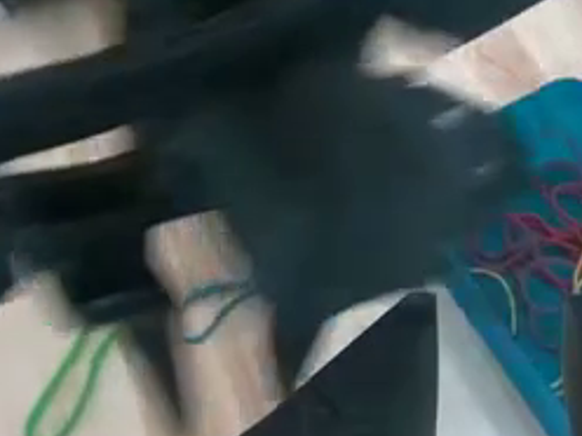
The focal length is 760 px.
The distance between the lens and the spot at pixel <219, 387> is 417 millimetres.
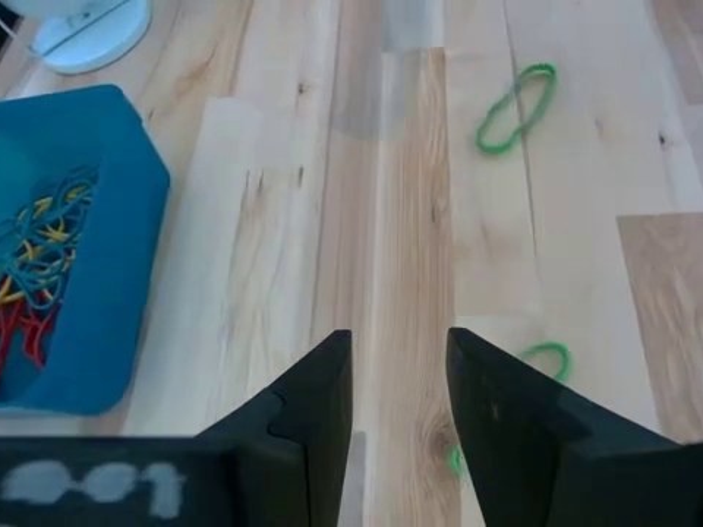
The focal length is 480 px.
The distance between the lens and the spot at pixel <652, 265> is 237 millimetres.
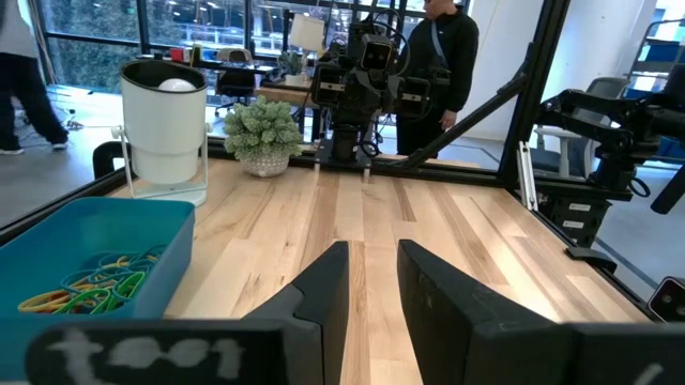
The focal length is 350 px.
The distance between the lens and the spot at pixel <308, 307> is 65 millimetres.
